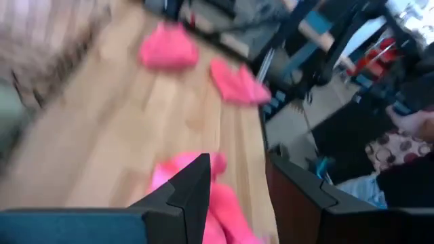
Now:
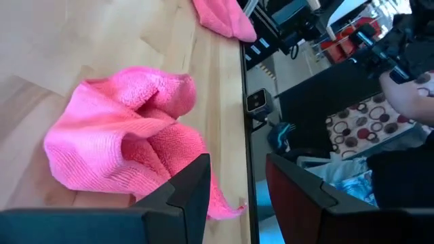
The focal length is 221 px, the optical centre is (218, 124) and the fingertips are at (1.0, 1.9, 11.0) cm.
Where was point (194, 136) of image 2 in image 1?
[228, 193]
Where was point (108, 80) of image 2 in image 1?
[170, 161]
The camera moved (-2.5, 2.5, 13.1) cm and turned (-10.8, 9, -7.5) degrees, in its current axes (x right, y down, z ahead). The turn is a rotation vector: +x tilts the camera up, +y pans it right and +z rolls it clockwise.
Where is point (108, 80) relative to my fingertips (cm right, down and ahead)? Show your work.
Match in image 1: (170, 161)
Lens distortion: small
Without the rotation = (170, 161) rotated by (10.8, -9, 7.5) degrees = (131, 111)
Disparity in y = 111 - 80 = 31 px
Pixels from centre = 111 - 124 = -13 px
Depth = (focal length · move down - pixels from centre · move ahead) / disparity = (221 · 2.5 - (-13) · 13.1) / 31 = (552.5 - (-170.3)) / 31 = 722.8 / 31 = 23.3 cm
Right of the camera = (x - centre x) · depth / focal length = (108 - 218) · 23.3 / 221 = -11.6 cm
Down from the camera = (y - centre y) · depth / focal length = (80 - 124) · 23.3 / 221 = -4.6 cm
Offset = (right, down, depth) - fingertips = (-11.6, -4.6, 23.3) - (1.0, 1.9, 11.0) = (-12.6, -6.5, 12.3) cm
Between the fingers? no
